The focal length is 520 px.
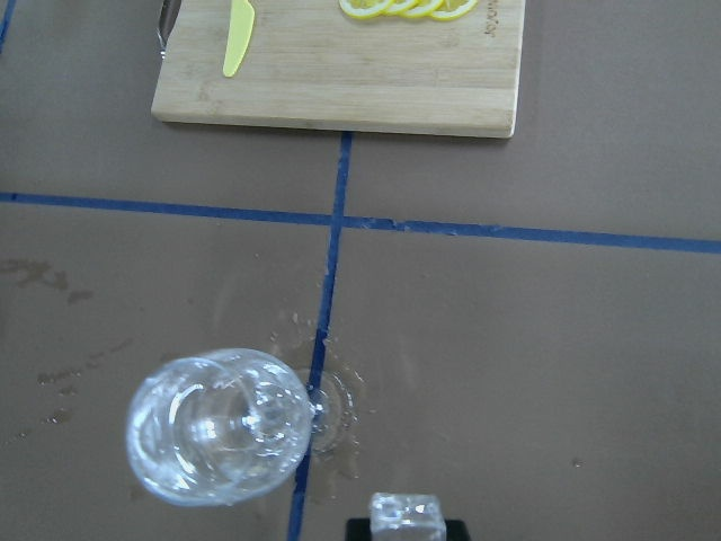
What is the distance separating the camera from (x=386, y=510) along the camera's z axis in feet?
0.538

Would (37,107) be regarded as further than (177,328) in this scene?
Yes

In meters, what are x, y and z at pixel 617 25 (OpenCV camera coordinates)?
(0.219, -0.208, 0.444)

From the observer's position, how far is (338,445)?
407 millimetres

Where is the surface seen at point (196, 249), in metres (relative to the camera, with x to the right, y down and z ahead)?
(-0.148, -0.017, 0.466)

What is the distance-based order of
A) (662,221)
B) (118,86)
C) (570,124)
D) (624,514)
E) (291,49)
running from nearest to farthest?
(624,514)
(662,221)
(570,124)
(291,49)
(118,86)

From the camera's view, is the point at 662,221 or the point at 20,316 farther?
the point at 20,316

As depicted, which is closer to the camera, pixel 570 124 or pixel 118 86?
pixel 570 124

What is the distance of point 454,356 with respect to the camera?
40.7 centimetres

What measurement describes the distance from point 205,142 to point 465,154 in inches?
9.46

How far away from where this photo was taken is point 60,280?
19.04 inches

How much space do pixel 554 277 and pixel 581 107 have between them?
14.7cm

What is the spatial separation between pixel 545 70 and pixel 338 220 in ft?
0.718

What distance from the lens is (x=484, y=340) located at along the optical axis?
0.406 meters

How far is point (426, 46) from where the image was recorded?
0.451 meters

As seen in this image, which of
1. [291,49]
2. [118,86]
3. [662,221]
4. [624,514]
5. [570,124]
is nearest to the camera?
[624,514]

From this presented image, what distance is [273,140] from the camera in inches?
18.77

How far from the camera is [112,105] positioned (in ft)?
1.697

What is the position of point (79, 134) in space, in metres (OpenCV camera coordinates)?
(-0.280, -0.133, 0.516)

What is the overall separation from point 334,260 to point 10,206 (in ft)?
1.098

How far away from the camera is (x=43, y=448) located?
450 mm

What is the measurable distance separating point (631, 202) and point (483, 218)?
114 millimetres

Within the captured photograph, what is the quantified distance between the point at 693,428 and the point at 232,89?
462mm
